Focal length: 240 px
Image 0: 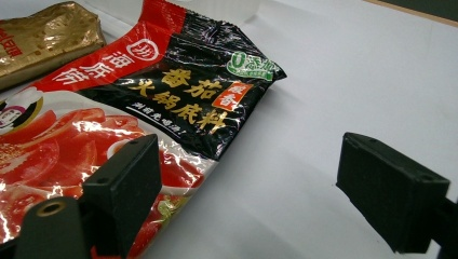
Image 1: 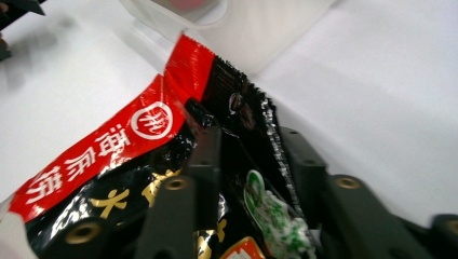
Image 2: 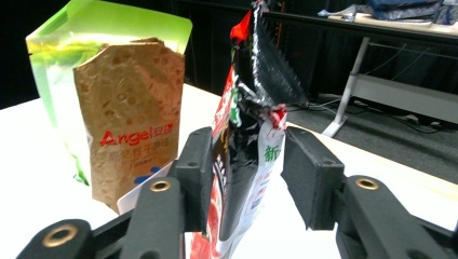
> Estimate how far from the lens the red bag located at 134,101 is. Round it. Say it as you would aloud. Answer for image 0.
Six inches.
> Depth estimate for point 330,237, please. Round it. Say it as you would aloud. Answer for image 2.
Ten inches.
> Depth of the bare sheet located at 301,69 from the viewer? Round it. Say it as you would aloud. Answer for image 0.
Nine inches.
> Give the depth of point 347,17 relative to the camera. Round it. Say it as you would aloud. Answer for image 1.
Seven inches.
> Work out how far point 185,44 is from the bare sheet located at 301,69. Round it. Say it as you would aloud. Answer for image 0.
Four inches.
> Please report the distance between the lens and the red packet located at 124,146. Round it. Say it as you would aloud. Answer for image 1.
Five inches.
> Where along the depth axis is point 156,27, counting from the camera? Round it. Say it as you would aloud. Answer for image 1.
Nine inches.
